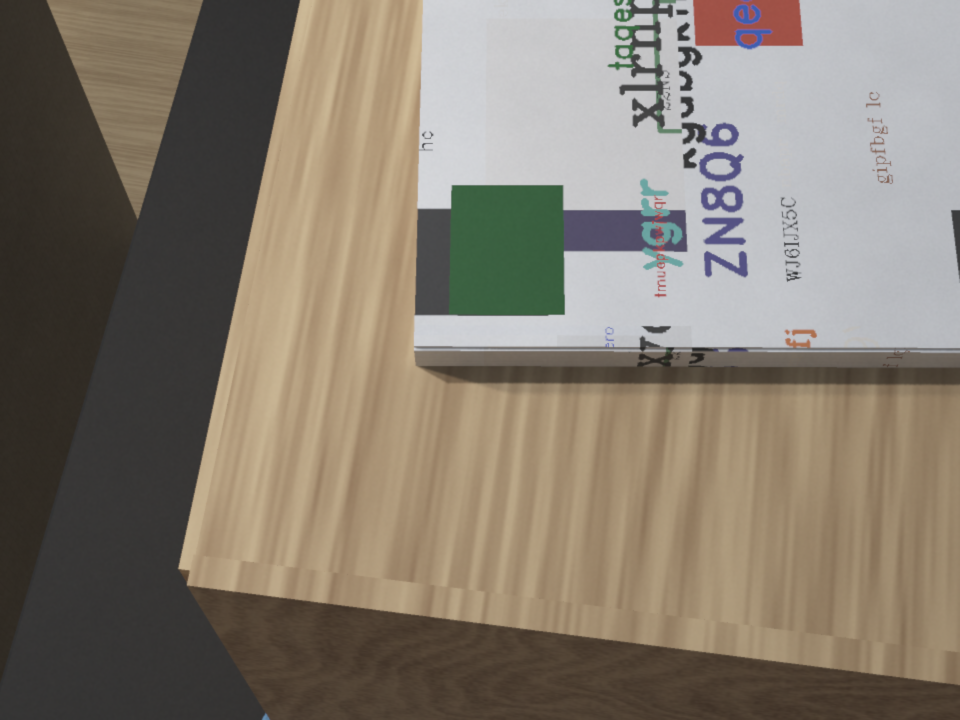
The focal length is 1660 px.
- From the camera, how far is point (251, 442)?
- 491 mm
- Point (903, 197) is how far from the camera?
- 508 mm
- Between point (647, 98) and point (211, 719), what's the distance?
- 456 mm
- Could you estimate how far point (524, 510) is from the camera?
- 482 mm
